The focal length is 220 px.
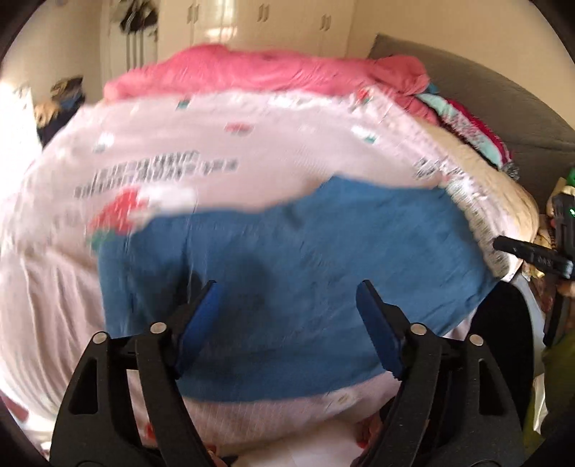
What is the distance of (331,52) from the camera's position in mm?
2207

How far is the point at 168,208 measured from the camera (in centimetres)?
23.7

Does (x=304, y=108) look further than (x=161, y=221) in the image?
Yes

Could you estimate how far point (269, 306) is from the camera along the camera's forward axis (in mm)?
155

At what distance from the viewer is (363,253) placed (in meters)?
0.209

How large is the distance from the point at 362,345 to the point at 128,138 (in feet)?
1.679

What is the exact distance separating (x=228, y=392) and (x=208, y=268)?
9.2cm

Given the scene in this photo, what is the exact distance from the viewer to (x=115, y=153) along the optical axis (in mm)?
298

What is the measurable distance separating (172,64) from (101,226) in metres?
0.698

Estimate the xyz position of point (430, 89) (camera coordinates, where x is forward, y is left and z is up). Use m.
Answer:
(1.178, -1.102, 1.071)

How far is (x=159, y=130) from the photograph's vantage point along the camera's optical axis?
1.220 feet

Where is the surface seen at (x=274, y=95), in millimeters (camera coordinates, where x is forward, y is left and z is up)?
(622, 42, 429)

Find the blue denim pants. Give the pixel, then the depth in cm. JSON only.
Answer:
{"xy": [323, 258], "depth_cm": 19.7}

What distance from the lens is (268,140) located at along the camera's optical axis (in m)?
0.387

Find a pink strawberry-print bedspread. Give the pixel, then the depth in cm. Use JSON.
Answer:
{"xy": [179, 151], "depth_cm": 32.0}

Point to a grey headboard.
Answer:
(502, 104)

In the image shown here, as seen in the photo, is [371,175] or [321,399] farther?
[371,175]

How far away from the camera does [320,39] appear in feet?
6.672

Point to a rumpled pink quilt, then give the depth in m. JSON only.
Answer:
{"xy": [269, 75], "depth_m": 0.696}

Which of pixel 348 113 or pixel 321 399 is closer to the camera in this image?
pixel 321 399

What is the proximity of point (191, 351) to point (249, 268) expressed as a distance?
10.8cm
